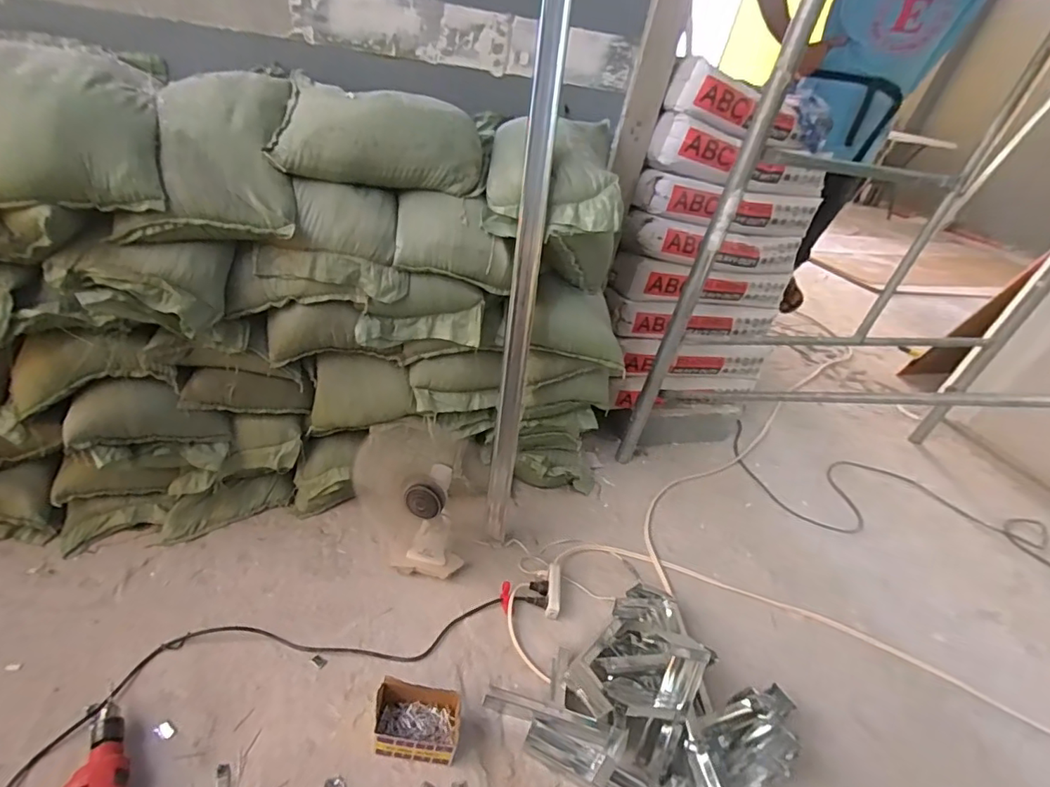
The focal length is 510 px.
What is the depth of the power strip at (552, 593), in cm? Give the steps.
Opposite edges: (555, 561), (552, 618)
True size ≈ 11.9 cm
Apparent size = sqrt((555 - 552)^2 + (618 - 561)^2) = 57 px
Distance = focal length * true size / apparent size = 510 * 11.9 / 57 = 106.5 cm
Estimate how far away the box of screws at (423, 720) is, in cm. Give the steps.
Opposite edges: (417, 684), (417, 761)
True size ≈ 12.2 cm
Apparent size = 761 - 684 = 77 px
Distance = focal length * true size / apparent size = 510 * 12.2 / 77 = 80.8 cm
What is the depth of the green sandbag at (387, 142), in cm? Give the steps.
Opposite edges: (268, 146), (483, 181)
True size ≈ 39.0 cm
Apparent size = sqrt((483 - 268)^2 + (181 - 146)^2) = 218 px
Distance = focal length * true size / apparent size = 510 * 39.0 / 218 = 91.2 cm
